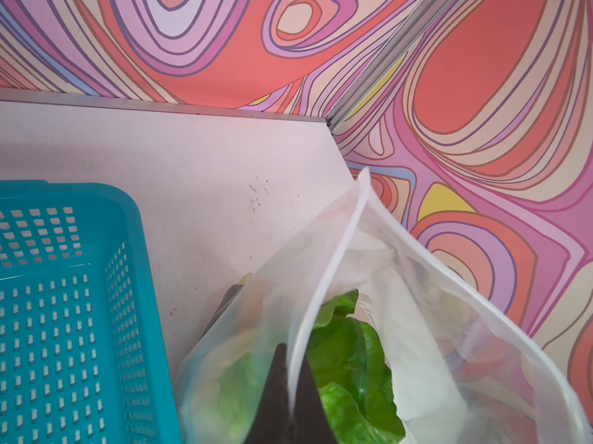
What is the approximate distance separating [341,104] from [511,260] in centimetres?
50.8

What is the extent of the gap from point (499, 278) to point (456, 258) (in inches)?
3.05

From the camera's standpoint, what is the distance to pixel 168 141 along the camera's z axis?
1.312 feet

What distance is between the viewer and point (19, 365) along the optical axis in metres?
0.22

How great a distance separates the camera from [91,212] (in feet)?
0.75

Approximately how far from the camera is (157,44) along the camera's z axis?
1.176ft

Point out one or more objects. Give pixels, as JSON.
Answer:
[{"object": "zipper", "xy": [331, 262]}]

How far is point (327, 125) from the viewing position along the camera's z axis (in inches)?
28.67

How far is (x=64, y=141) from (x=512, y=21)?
725mm

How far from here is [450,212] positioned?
0.55 m

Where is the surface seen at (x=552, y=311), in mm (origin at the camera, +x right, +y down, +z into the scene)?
(454, 149, 461)

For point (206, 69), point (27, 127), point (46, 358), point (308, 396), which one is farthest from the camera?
point (206, 69)

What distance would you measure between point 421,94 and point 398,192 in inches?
8.30

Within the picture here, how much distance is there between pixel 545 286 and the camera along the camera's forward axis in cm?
46.1

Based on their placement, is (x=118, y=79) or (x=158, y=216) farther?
(x=118, y=79)

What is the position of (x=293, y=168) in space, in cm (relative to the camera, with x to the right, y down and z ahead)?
(-0.7, -10.9, 53.9)

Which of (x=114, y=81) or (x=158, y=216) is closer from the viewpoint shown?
(x=158, y=216)

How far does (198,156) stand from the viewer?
420 millimetres
